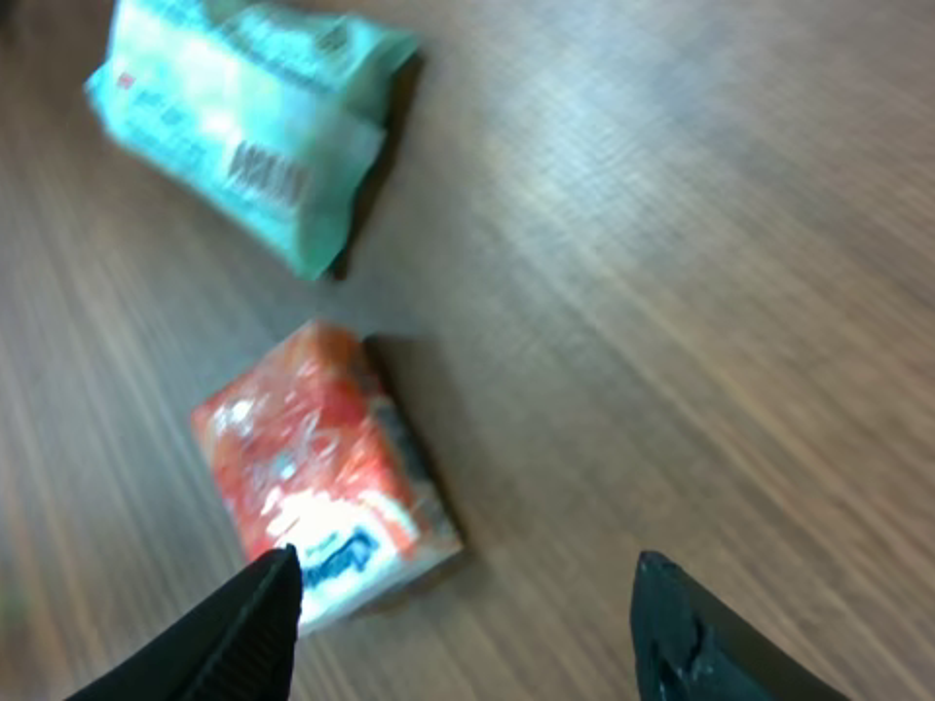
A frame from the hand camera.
1. Swinging the camera to the left, is the red-orange snack packet at (326, 487) lost from view earlier or later than the middle of the current shot?
[A] earlier
[B] later
B
2. If the photo is rotated 90 degrees clockwise, which ends up farther left: the green packet at (240, 86) or the red-orange snack packet at (326, 487)?
[A] the red-orange snack packet
[B] the green packet
A
